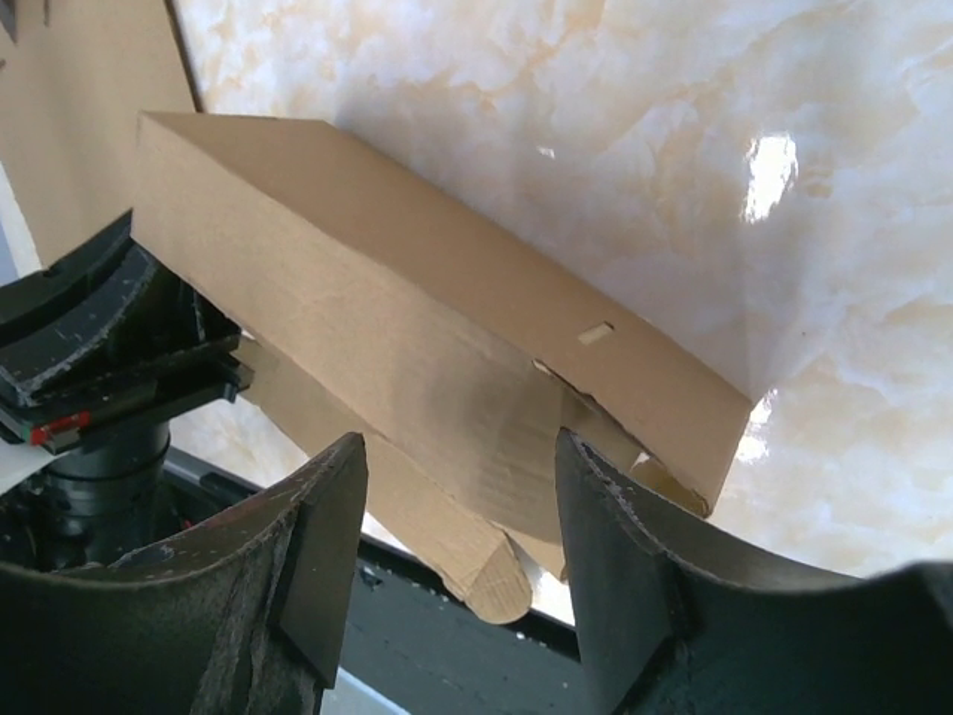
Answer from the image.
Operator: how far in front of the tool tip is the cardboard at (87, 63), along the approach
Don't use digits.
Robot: Thirty-two centimetres
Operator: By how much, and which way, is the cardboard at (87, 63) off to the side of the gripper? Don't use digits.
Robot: Left: twenty-six centimetres
